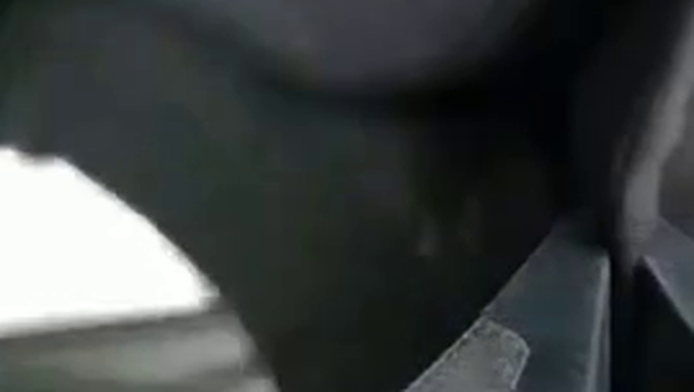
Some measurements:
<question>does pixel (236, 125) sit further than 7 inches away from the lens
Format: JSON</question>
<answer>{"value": false}</answer>
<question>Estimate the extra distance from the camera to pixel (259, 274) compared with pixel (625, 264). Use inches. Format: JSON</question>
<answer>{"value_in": 2.2}</answer>
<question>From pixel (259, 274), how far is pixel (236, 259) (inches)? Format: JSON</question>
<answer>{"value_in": 0.2}</answer>
